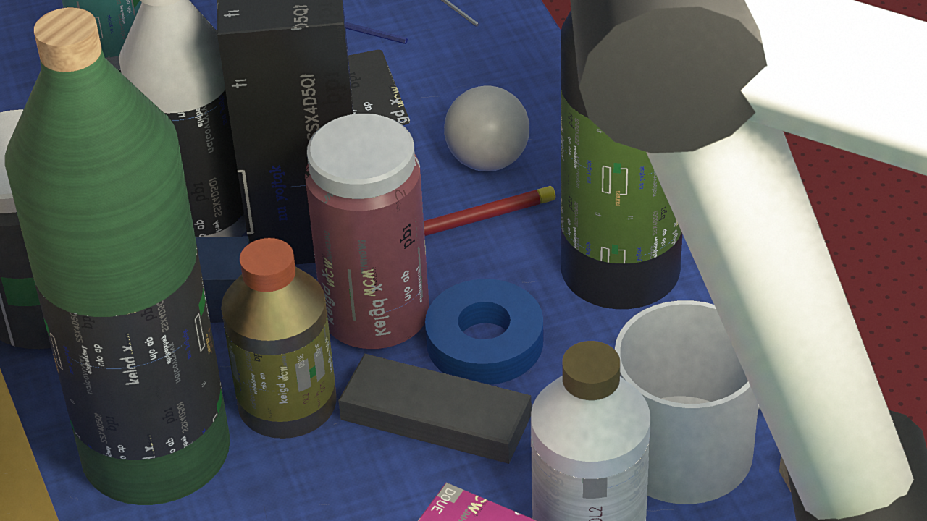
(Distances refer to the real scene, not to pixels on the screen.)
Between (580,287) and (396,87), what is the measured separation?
0.244 metres

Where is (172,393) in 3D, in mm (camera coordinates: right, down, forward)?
(-159, 73, 1112)

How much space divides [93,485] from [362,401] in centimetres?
16.3

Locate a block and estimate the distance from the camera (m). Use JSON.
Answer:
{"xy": [436, 408], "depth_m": 1.185}

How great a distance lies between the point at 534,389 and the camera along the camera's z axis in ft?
4.003

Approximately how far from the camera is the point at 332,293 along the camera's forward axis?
1.220 meters

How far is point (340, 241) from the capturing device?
3.875 feet

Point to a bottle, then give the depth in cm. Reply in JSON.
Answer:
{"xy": [590, 441], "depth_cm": 105.2}

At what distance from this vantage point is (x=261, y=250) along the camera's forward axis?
1140 millimetres

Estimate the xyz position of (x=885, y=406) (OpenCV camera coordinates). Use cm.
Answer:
(19.0, 6.6, 91.7)

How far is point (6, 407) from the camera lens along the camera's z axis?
110.6 cm

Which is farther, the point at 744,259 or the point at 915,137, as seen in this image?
the point at 744,259

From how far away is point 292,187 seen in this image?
1.257m

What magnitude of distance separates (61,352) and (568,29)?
33.5 centimetres

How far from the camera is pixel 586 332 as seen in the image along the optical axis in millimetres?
1253

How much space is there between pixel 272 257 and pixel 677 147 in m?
0.420

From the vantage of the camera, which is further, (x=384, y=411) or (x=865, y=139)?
(x=384, y=411)

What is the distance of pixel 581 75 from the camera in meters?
0.739

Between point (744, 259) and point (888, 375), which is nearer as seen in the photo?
point (744, 259)
